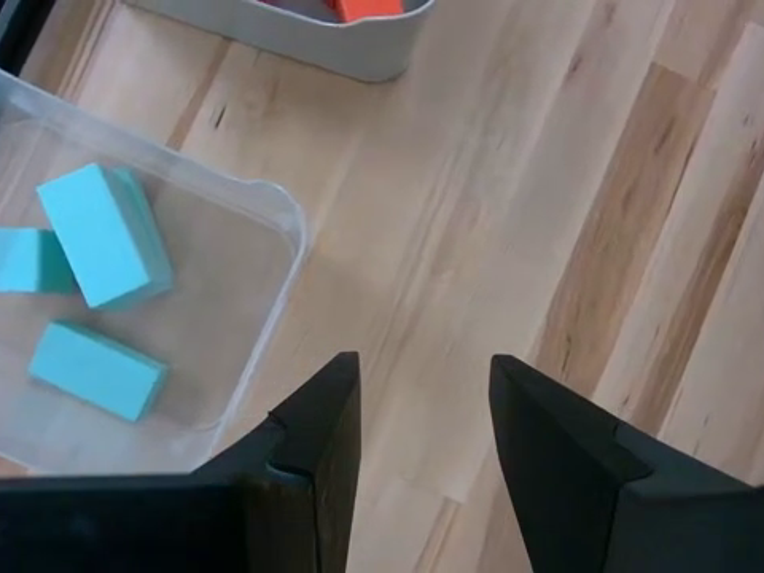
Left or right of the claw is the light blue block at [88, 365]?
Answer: Should be left.
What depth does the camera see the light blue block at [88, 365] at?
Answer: 25.5 cm or so.
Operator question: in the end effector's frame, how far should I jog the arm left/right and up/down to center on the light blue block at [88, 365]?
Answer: You'd move 16.3 cm left and 6.7 cm down.
